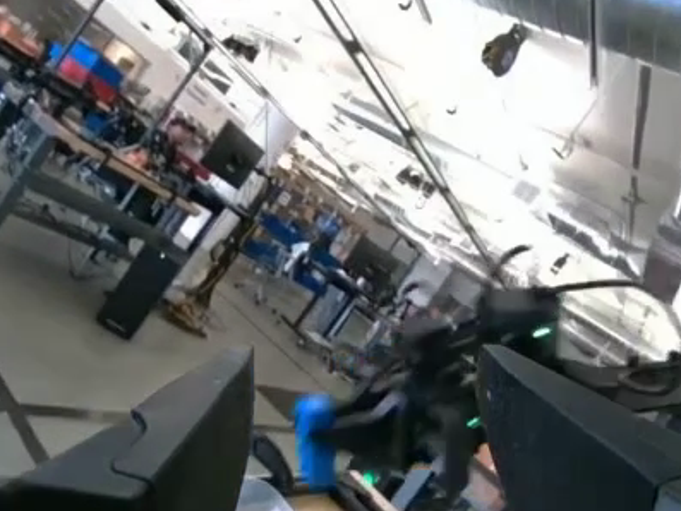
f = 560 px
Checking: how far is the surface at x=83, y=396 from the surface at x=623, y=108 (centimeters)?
approximately 332.1 centimeters
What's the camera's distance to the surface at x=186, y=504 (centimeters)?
approximately 6.6 centimeters
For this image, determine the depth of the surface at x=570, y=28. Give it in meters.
approximately 2.566 meters
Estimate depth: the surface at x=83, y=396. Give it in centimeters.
approximately 237.2 centimeters
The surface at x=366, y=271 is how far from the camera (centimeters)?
approximately 510.1 centimeters
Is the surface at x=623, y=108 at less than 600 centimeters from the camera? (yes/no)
yes
